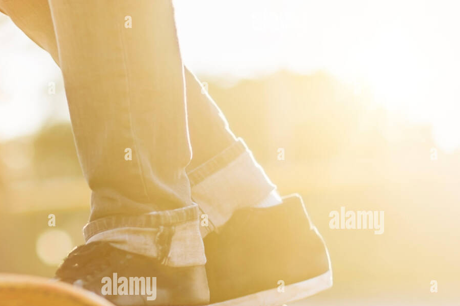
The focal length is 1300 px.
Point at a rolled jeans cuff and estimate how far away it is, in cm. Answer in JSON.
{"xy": [155, 235], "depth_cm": 145.8}
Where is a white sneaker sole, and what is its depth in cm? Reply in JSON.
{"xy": [235, 303], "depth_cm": 156.9}
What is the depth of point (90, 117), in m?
1.456
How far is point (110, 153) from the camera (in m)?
1.452
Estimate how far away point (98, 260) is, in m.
1.425
